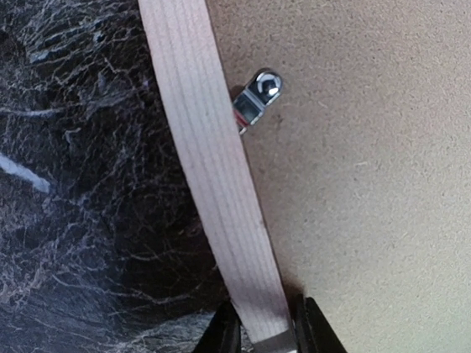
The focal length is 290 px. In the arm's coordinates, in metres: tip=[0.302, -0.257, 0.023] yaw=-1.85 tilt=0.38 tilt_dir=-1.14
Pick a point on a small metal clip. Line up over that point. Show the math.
Small metal clip: at (262, 90)
Where the gripper would land: (268, 311)
Gap right in the picture ≈ -0.001 m
Gap up in the picture ≈ 0.075 m
Picture right, in the arm's axes = (cos(yaw), sin(yaw)) = (cos(-1.85), sin(-1.85)) = (-0.276, -0.961)
Picture up, in the arm's axes = (-sin(yaw), cos(yaw)) = (0.961, -0.276)
Move = gap right × picture right + gap up × picture up = -0.001 × (-0.276, -0.961) + 0.075 × (0.961, -0.276) = (0.072, -0.020) m
New position = tip + move = (0.302, -0.257) + (0.072, -0.020) = (0.374, -0.277) m
Distance to move = √(0.072² + (-0.020)²) = 0.075 m
Lined up before the move (within 0.02 m)? 0.075 ≥ 0.02, so no
